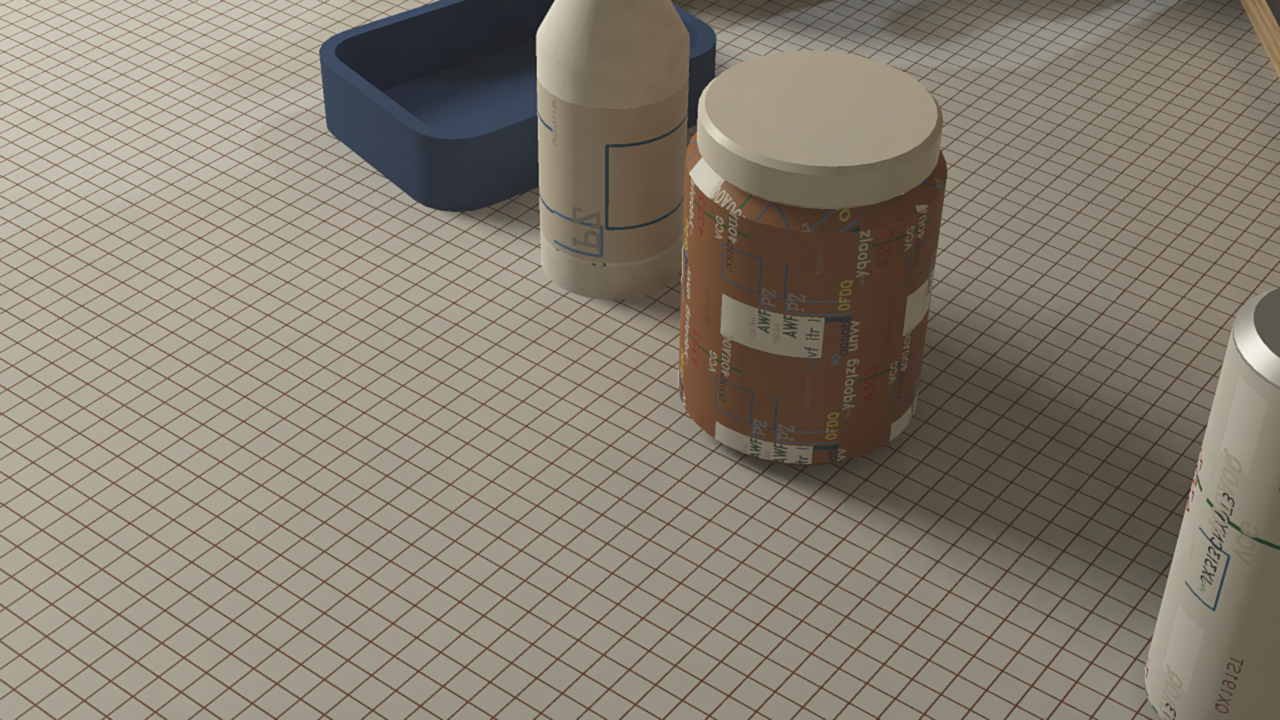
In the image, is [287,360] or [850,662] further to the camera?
[287,360]

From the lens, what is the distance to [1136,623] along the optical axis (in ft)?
1.858

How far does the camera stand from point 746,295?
581mm

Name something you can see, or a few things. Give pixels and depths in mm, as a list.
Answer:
- jar (809, 255): 564 mm

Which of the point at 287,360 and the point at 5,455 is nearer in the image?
the point at 5,455

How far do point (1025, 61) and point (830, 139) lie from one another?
318 mm

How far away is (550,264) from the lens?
2.304 feet

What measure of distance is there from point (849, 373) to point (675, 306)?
4.58 inches

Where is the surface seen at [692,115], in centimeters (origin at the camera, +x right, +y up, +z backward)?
(2.2, 10.4, -79.6)

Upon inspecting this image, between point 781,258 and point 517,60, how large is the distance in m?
0.306

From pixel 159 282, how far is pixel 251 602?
0.590 feet

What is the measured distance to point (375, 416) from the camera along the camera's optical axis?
640mm

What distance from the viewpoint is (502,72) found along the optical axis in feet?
2.719

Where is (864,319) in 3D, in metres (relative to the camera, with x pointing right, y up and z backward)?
(0.070, 0.013, -0.582)

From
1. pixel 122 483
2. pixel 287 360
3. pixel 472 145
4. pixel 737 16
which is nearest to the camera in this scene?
pixel 122 483

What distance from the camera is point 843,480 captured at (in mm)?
617

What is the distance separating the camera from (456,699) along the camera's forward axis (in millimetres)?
538

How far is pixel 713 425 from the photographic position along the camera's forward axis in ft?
2.038
